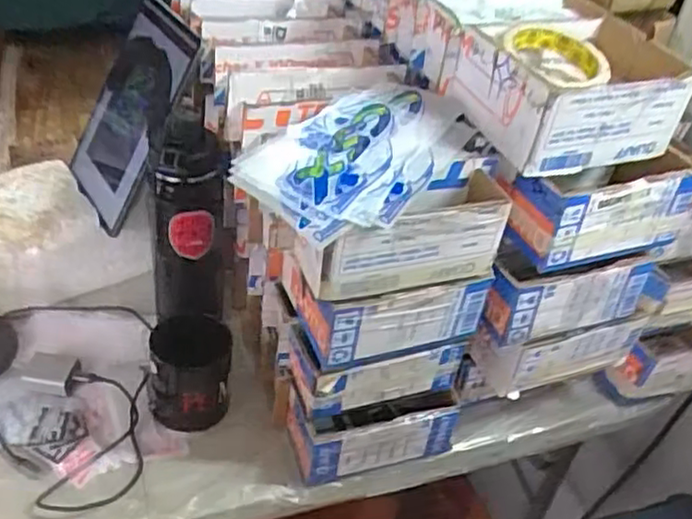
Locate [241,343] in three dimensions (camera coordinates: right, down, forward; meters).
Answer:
(-0.119, 0.095, 0.786)

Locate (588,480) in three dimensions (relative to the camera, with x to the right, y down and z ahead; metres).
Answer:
(0.367, 0.335, 1.049)

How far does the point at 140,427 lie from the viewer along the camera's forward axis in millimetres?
713

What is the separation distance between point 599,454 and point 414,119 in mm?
683

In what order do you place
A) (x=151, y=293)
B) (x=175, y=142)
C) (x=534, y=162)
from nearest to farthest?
(x=534, y=162)
(x=175, y=142)
(x=151, y=293)

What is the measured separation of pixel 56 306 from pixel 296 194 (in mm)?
509

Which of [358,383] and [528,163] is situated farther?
[358,383]

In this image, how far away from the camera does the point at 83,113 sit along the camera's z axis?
1.214 metres

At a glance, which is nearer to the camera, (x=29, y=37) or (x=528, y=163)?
(x=528, y=163)

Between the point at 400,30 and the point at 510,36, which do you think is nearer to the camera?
the point at 510,36

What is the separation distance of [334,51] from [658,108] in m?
0.326

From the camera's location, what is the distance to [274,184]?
0.494 meters

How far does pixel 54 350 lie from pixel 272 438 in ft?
0.910

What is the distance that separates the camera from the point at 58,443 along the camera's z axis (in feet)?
2.277

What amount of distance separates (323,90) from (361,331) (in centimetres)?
24.8

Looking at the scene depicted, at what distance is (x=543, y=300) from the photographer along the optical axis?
61.3 centimetres

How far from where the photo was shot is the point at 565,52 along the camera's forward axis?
0.646m

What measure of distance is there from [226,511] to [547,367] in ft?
1.122

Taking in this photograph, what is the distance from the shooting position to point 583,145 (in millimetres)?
559

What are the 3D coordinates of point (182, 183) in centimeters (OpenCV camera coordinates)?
(-16.4, -7.6, 69.1)

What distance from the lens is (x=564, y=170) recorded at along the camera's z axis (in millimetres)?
575

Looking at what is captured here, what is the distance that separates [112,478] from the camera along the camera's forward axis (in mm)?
666

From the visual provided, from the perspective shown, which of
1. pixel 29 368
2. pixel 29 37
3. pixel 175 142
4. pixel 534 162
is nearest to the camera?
pixel 534 162
